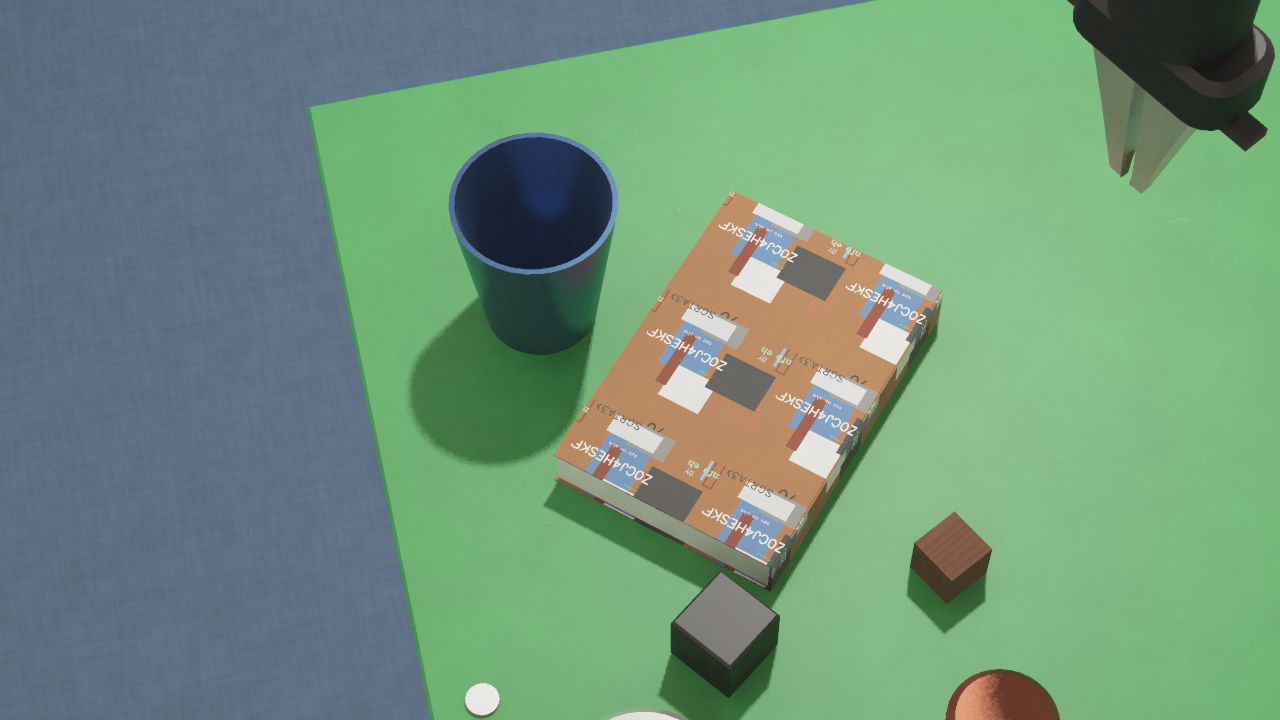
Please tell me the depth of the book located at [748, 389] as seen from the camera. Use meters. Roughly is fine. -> Around 1.4 meters.
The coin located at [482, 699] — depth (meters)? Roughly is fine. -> Approximately 1.4 meters.
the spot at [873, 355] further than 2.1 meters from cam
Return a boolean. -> False
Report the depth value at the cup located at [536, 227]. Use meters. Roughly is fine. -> It's roughly 1.5 meters from the lens.
